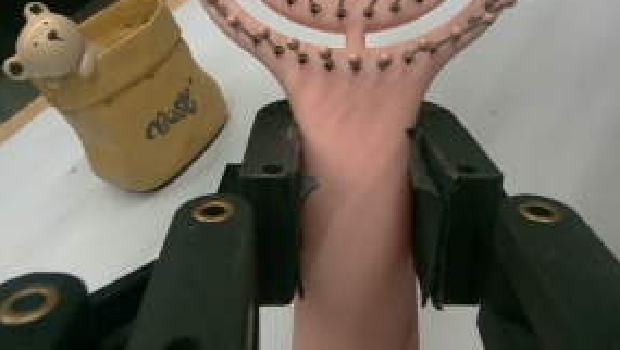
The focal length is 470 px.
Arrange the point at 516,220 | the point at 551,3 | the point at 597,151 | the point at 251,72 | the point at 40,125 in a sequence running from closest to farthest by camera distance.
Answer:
the point at 516,220, the point at 597,151, the point at 551,3, the point at 251,72, the point at 40,125

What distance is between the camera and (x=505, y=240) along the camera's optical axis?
7.3cm

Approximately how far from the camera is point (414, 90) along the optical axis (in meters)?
0.099

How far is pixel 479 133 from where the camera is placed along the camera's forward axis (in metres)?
0.207

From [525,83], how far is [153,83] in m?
0.180

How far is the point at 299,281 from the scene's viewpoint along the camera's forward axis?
91 mm

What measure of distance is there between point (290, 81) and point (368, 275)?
4.3 cm

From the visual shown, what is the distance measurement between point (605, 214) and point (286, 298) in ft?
0.430

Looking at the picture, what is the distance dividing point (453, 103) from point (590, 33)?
0.077 m

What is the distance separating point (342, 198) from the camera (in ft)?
0.315

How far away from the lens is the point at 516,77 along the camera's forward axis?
223 mm

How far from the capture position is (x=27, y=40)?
0.201 meters

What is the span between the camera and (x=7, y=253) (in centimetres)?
27.6

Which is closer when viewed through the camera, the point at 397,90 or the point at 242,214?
the point at 242,214

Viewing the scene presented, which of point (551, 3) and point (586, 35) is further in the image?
point (551, 3)

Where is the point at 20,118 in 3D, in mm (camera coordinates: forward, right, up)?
(461, -281, 55)

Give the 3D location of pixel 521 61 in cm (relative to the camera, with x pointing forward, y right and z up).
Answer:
(22.9, 10.5, 5.6)

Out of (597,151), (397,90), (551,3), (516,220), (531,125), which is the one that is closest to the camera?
(516,220)

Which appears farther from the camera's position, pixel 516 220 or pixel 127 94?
pixel 127 94

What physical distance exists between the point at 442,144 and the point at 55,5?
187.0 cm

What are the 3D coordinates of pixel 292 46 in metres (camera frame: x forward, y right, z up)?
(0.098, -0.004, 0.027)

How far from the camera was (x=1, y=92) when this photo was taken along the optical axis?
1.519m

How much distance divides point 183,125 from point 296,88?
166 millimetres
